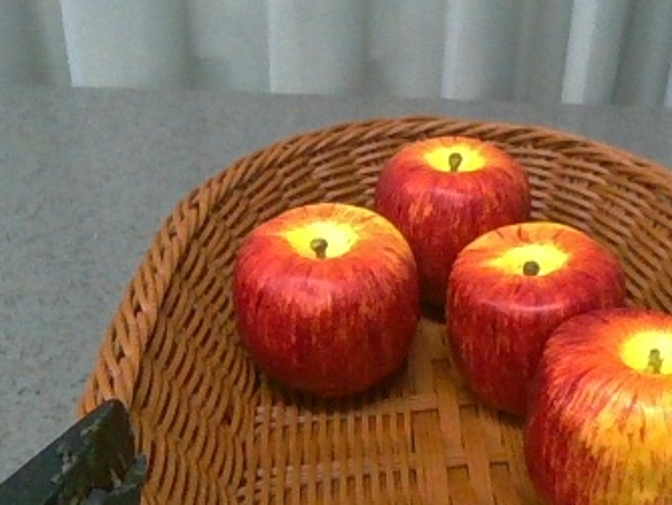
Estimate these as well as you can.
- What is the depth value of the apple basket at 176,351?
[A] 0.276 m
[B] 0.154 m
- [A]
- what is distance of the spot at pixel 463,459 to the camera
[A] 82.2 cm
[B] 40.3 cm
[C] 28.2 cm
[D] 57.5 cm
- [C]
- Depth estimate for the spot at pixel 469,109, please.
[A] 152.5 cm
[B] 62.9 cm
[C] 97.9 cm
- [B]
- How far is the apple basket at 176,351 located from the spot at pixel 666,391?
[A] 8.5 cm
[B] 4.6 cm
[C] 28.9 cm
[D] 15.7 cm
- [D]
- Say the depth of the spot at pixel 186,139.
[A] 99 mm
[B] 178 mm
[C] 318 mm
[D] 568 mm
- [D]
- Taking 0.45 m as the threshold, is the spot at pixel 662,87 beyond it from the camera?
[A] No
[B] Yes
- [B]
